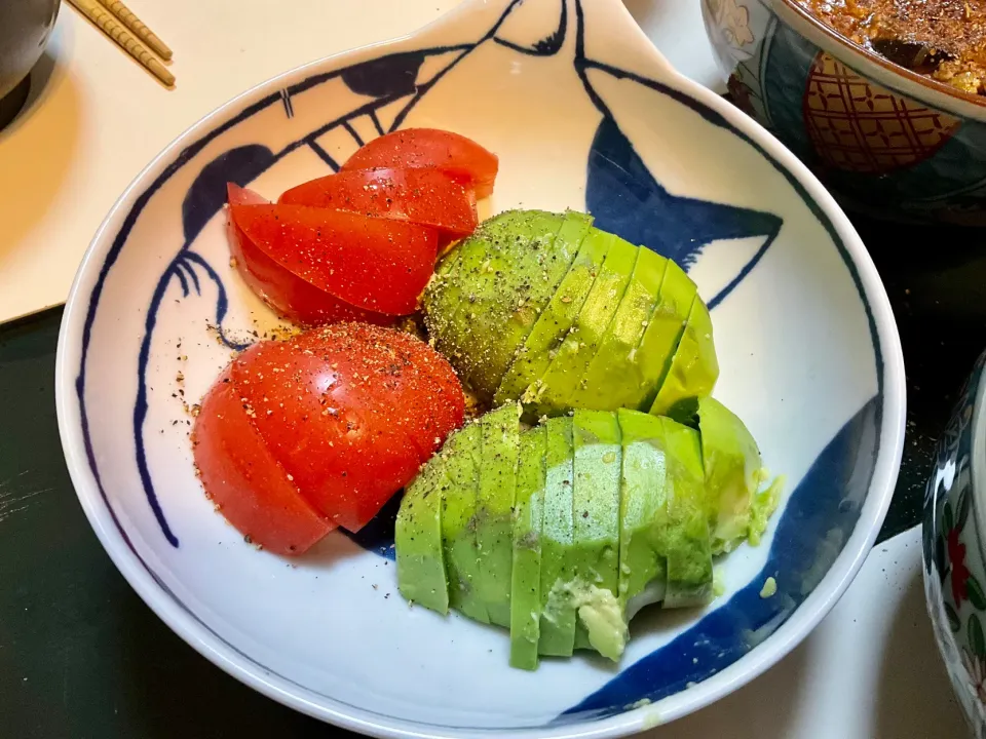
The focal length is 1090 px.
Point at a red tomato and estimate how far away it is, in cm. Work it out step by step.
Pixel: (349, 412)
Edges: (232, 381), (446, 434)
Size in the image = √((446 − 232)² + (434 − 381)²) = 220 px
Actual size ≈ 5.5 cm
Depth = focal length × actual size ÷ size in the image = 1090 × 5.5 ÷ 220 = 27.2 cm
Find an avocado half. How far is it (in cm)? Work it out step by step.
Pixel: (577, 521)
Edges: (399, 558), (778, 484)
Size in the image = √((778 − 399)² + (558 − 484)²) = 386 px
Actual size ≈ 9.1 cm
Depth = focal length × actual size ÷ size in the image = 1090 × 9.1 ÷ 386 = 25.7 cm
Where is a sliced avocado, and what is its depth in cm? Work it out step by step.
Pixel: (527, 549)
Edges: (523, 668), (535, 428)
Size in the image = √((535 − 523)² + (668 − 428)²) = 240 px
Actual size ≈ 5.6 cm
Depth = focal length × actual size ÷ size in the image = 1090 × 5.6 ÷ 240 = 25.4 cm
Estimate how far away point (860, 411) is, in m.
0.27
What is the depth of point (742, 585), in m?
0.27
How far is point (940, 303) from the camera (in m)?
0.32
